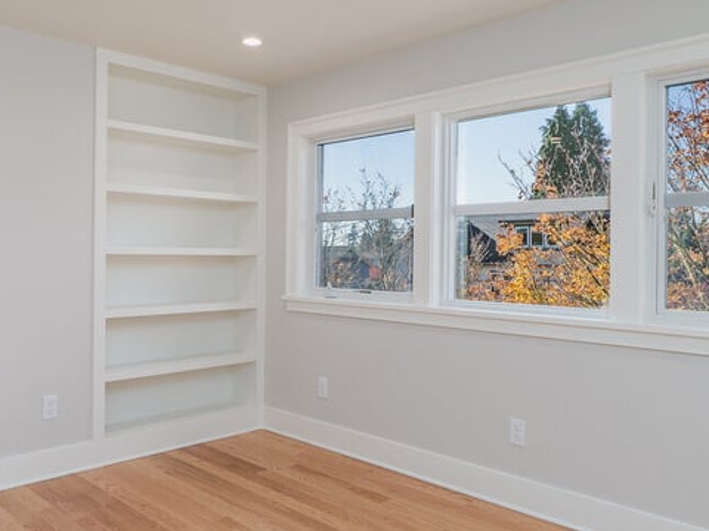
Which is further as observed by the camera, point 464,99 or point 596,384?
point 464,99

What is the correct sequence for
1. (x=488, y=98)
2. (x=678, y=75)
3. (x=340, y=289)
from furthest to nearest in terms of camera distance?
1. (x=340, y=289)
2. (x=488, y=98)
3. (x=678, y=75)

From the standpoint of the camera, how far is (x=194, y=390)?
452cm

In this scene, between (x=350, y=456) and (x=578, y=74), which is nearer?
(x=578, y=74)

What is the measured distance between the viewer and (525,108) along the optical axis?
3.40 meters

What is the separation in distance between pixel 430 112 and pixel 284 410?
220 cm

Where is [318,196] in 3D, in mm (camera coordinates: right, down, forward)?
(-265, -483, 4574)

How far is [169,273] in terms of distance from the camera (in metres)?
4.37

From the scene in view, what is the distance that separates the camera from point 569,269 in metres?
3.23

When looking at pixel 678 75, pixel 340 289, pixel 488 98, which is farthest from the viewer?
pixel 340 289

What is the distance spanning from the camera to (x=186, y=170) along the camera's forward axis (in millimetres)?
4438

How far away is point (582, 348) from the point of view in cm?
303

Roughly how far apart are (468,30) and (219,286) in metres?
2.42

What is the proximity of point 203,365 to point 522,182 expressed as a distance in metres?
2.27

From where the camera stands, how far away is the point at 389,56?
3881mm

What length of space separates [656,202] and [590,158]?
1.32 ft

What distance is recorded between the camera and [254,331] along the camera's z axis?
4637 millimetres

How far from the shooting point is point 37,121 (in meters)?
3.52

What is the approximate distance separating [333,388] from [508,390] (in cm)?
126

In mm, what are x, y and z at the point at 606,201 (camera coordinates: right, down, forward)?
(1134, -295, 3045)

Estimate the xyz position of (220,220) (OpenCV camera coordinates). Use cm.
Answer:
(-97, -33, 467)

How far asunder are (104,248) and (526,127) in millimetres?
2459

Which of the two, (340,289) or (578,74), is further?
(340,289)
